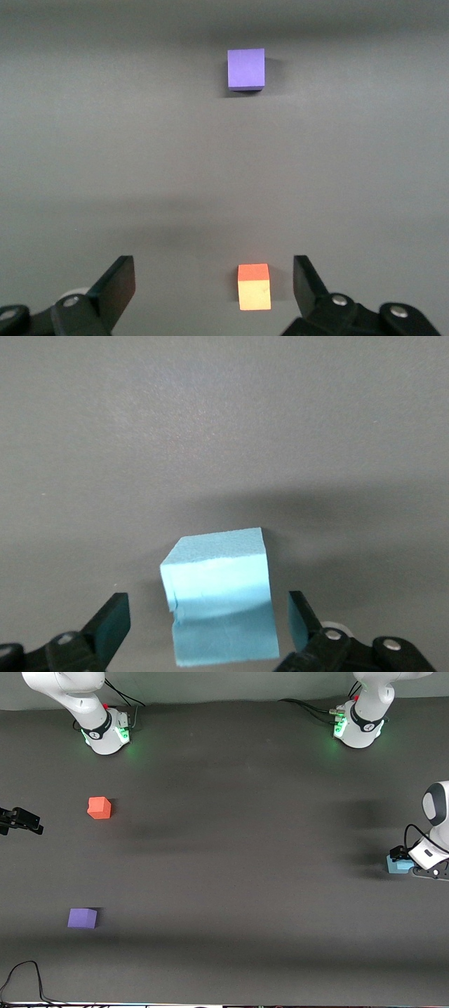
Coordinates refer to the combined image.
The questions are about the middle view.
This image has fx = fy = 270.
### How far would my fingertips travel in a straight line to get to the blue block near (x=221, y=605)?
Distance is 1.1 in.

